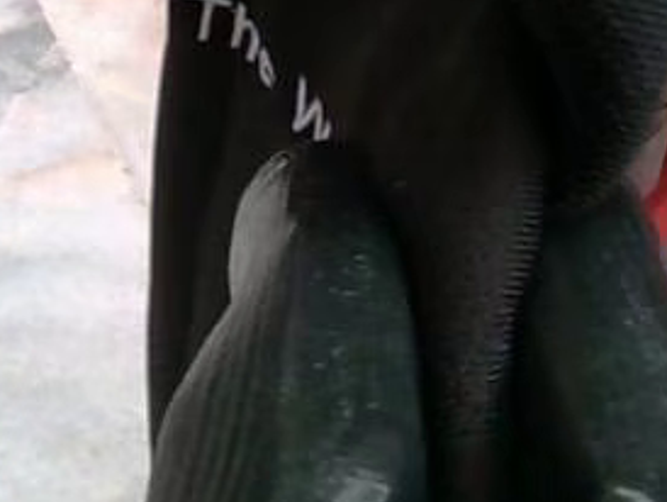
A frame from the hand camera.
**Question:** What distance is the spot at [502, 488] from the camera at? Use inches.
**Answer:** 2.4 in.

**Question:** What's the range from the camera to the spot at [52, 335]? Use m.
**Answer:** 0.879 m.

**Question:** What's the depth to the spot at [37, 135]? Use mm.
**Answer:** 970 mm.

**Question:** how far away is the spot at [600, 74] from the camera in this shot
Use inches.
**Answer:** 2.4 in.

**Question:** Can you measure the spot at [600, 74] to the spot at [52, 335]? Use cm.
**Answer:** 86.3 cm.

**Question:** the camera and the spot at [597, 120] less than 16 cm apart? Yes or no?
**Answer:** Yes.

